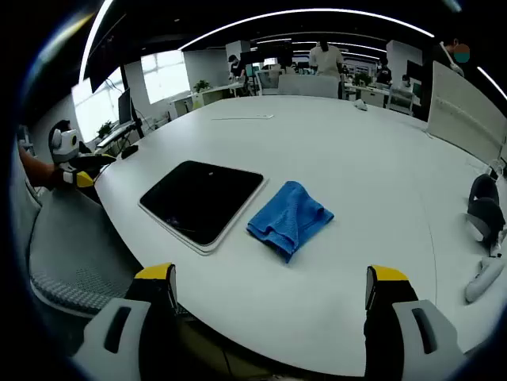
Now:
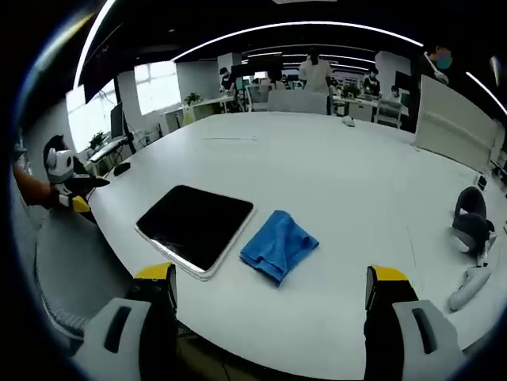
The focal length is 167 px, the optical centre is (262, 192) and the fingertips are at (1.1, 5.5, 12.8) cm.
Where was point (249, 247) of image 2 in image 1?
[258, 218]
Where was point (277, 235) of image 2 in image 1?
[288, 204]
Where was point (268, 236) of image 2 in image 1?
[278, 207]
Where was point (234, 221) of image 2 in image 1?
[243, 193]
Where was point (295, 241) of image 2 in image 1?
[307, 213]
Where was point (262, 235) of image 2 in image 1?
[272, 205]
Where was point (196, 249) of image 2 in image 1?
[200, 223]
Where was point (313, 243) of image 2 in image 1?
[327, 216]
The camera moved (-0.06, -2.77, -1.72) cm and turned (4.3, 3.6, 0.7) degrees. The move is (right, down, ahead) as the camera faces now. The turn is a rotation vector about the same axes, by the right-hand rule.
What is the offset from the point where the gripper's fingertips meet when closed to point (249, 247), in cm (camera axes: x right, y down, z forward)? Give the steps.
In image 1: (258, 218)
Lens distortion: too large to triangulate
Depth ≈ 22.7 cm
Right of the camera ≈ -1.8 cm
Down from the camera ≈ 7.7 cm
From the fingertips = (right, down, depth) − fingertips = (-1.8, 7.7, 22.7) − (1.1, 5.5, 12.8) = (-2.9, 2.2, 9.9) cm
If I closed now, would that point be between the fingertips? no
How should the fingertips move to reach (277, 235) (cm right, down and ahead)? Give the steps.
In image 1: (288, 204)
Lens distortion: small
Without the rotation = (288, 204) rotated by (-4.3, -3.6, -0.7) degrees = (278, 216)
Shift in y = 216 − 235 = -19 px
Pixels from centre = 216 − 192 = 24 px
Depth = (focal length × move down − pixels from centre × move ahead) ÷ shift = (167 × (-2.77) − 24 × (-1.72)) ÷ (-19) = (-462.59 − (-41.28)) ÷ (-19) = -421.31 ÷ (-19) = 22.2 cm
Right of the camera = (x − centre x) × depth ÷ focal length = (277 − 262) × 22.2 ÷ 167 = 2.0 cm
Down from the camera = (y − centre y) × depth ÷ focal length = (235 − 192) × 22.2 ÷ 167 = 5.7 cm
From the fingertips = (right, down, depth) − fingertips = (2.0, 5.7, 22.2) − (1.1, 5.5, 12.8) = (0.9, 0.2, 9.4) cm
If I closed now, would that point be between the fingertips? no
